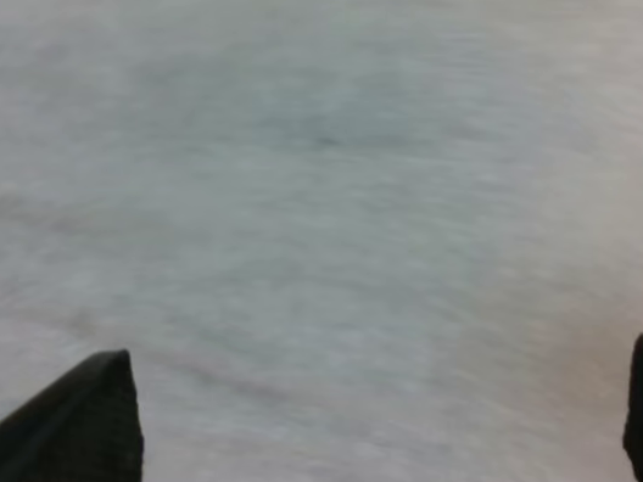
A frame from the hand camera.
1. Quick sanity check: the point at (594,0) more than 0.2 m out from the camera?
yes
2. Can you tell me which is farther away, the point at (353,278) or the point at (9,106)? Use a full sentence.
In terms of distance to the camera, between the point at (353,278) and the point at (9,106) the larger belongs to the point at (9,106).
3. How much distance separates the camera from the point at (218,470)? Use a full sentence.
The range from the camera to the point at (218,470) is 0.382 m.
